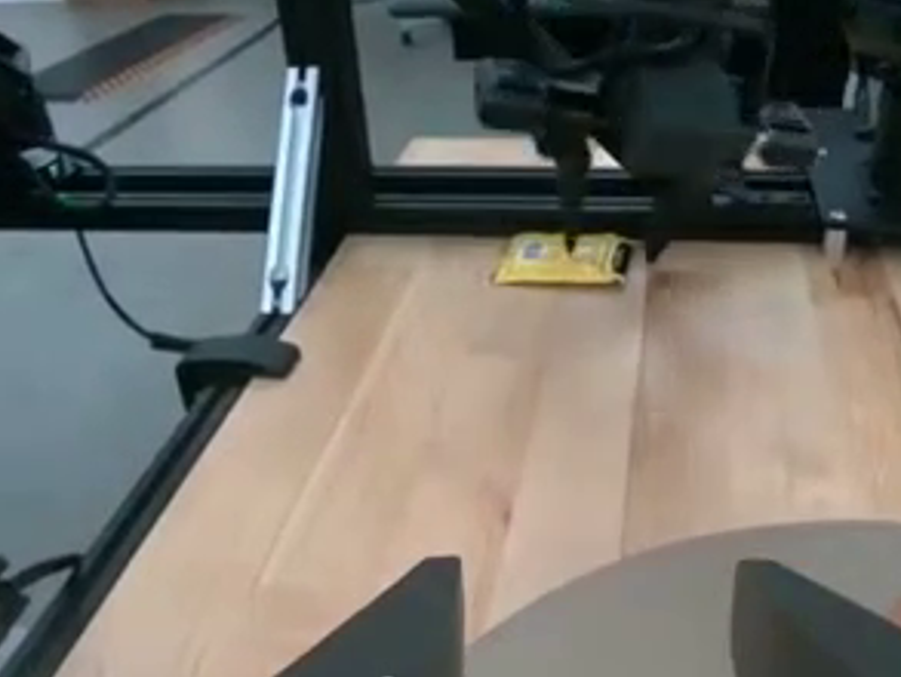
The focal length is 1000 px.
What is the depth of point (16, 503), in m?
1.79
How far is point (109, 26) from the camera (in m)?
4.62
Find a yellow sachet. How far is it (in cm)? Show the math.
Pixel: (539, 266)
Opposite edges: (502, 260), (628, 260)
Size in the image = 628 − 502 = 126 px
Real size ≈ 7.6 cm
Depth = focal length × real size / size in the image = 1000 × 7.6 / 126 = 60.3 cm
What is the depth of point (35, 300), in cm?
248.2
